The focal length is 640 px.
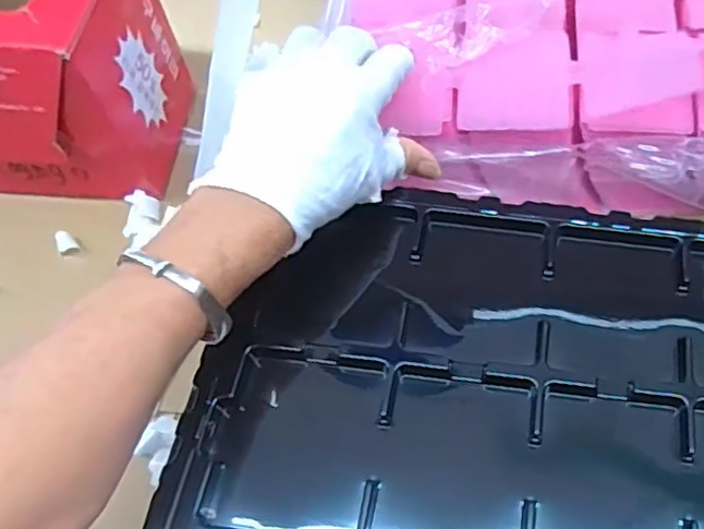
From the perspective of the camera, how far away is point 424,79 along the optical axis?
0.440 metres

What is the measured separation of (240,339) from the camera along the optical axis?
0.369 m

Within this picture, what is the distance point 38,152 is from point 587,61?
387 millimetres

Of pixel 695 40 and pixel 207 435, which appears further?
pixel 695 40

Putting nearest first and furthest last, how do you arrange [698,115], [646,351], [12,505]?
[12,505] → [646,351] → [698,115]

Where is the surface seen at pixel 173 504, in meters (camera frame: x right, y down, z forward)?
(-0.084, 0.119, 0.325)

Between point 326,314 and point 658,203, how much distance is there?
0.266 meters

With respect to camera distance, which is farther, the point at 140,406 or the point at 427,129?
the point at 427,129

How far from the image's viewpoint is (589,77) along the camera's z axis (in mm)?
419

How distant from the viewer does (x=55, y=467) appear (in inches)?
10.46

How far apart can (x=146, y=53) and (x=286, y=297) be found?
0.752ft

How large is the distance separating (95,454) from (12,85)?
0.885 ft

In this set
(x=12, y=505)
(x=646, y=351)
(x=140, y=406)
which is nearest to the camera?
(x=12, y=505)

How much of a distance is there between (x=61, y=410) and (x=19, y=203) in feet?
1.098

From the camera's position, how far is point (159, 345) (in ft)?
0.993

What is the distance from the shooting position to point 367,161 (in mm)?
369

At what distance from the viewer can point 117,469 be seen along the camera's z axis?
11.53 inches

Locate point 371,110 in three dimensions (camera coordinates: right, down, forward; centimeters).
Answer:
(1.4, -8.2, 36.3)

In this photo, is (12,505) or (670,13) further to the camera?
(670,13)

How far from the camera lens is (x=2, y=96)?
1.510 feet

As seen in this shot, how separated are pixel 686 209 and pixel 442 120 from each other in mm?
205

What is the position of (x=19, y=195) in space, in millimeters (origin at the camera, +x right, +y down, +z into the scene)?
(-246, -48, 562)

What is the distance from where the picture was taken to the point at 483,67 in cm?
43.4
